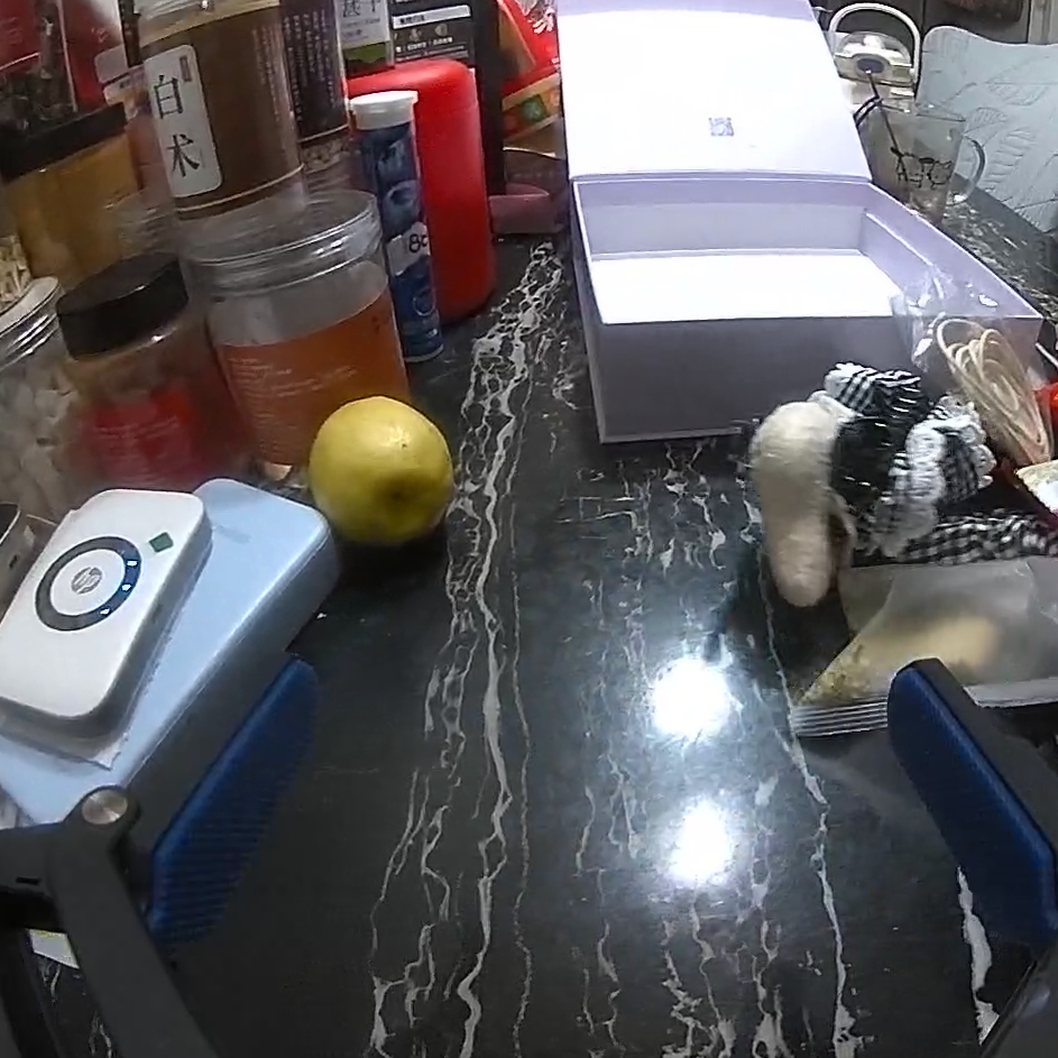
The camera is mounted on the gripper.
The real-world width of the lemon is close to 2.1 inches.
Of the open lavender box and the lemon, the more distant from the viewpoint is the open lavender box.
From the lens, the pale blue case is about 8.3 inches away.
